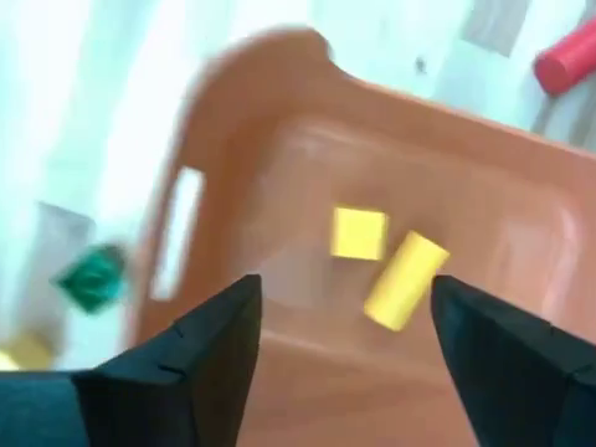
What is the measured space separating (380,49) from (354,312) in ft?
0.573

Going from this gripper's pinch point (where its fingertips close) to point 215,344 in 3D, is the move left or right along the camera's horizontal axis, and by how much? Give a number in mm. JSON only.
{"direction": "left", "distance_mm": 28}

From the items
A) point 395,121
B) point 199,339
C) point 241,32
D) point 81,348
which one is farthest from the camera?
point 81,348

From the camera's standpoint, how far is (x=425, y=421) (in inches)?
9.49

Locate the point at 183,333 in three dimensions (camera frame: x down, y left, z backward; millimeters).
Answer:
(20, 21, -72)

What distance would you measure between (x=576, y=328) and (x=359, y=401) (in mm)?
157

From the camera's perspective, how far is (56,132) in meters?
0.252

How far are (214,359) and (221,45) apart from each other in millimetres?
225

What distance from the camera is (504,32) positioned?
258mm

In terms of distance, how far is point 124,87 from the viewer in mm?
250

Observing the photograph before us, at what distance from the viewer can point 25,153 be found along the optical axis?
25.3 centimetres

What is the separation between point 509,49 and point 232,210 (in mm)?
210

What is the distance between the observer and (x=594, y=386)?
0.052 m

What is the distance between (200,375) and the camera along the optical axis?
0.065 meters

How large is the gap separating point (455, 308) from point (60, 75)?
263 mm

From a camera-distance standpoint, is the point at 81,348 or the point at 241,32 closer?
the point at 241,32

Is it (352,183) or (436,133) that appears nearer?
(436,133)

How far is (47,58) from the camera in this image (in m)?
0.245

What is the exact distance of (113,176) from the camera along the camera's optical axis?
0.258 meters

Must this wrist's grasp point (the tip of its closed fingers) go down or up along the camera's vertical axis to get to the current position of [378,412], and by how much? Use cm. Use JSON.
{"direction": "down", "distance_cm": 9.4}

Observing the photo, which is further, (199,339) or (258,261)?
(258,261)

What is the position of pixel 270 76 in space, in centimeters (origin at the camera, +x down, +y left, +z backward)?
(-6.4, 1.2, -17.5)

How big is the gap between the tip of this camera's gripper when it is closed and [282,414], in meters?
0.136

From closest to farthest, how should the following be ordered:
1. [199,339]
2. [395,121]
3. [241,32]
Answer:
1. [199,339]
2. [395,121]
3. [241,32]

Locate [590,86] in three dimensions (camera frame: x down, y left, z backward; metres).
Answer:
(-0.094, -0.200, -0.266)

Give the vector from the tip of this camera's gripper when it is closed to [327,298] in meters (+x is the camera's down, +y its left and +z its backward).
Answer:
(0.031, -0.006, -0.164)

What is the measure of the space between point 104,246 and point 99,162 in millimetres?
54
